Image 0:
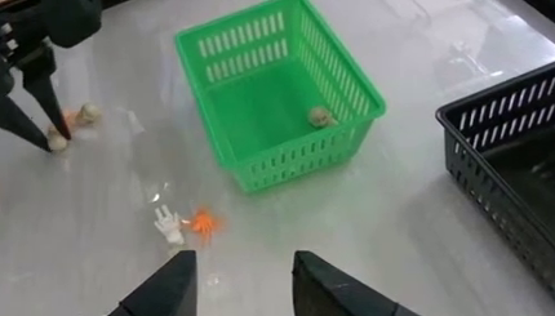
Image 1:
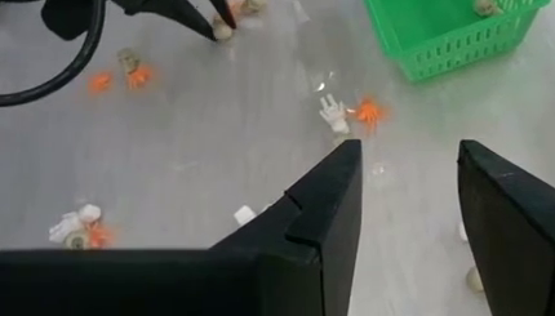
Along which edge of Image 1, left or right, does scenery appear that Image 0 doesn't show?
Left
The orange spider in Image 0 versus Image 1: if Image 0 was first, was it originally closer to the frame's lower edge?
Yes
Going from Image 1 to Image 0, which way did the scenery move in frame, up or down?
Down
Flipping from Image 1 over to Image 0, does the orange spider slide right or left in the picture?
Left
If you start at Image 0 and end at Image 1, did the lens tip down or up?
Down
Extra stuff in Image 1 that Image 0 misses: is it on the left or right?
Left
